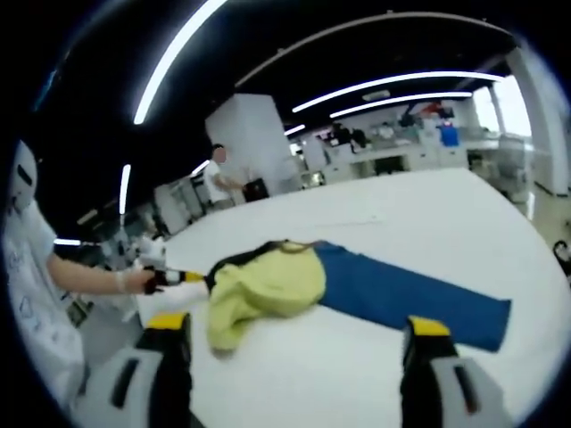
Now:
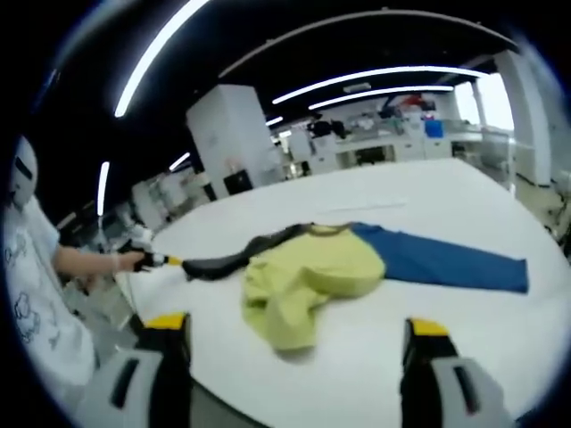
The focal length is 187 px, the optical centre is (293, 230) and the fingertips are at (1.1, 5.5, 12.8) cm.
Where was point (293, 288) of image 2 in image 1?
[225, 299]
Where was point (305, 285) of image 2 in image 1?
[241, 298]
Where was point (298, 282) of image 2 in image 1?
[233, 294]
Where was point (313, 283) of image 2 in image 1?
[249, 297]
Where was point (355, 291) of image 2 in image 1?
[284, 312]
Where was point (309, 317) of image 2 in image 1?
[234, 327]
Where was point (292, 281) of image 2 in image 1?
[226, 292]
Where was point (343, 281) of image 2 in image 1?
[273, 300]
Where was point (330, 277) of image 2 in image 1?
[261, 295]
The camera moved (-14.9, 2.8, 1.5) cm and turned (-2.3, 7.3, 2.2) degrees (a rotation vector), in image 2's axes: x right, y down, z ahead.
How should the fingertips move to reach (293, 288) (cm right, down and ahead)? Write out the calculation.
In image 1: (225, 299)
Lens distortion: too large to triangulate
Depth by eye ~ 26.3 cm
Right of the camera ~ 0.0 cm
Down from the camera ~ 8.5 cm
Offset = (right, down, depth) - fingertips = (0.0, 8.5, 26.3) - (1.1, 5.5, 12.8) = (-1.1, 3.0, 13.5) cm
If I closed now, would that point be between the fingertips? no
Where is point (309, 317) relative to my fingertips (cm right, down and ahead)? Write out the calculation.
In image 1: (234, 327)
Lens distortion: too large to triangulate
Depth by eye ~ 23.9 cm
Right of the camera ~ 2.2 cm
Down from the camera ~ 12.1 cm
Offset = (right, down, depth) - fingertips = (2.2, 12.1, 23.9) - (1.1, 5.5, 12.8) = (1.1, 6.6, 11.1) cm
If I closed now, would that point be between the fingertips? no
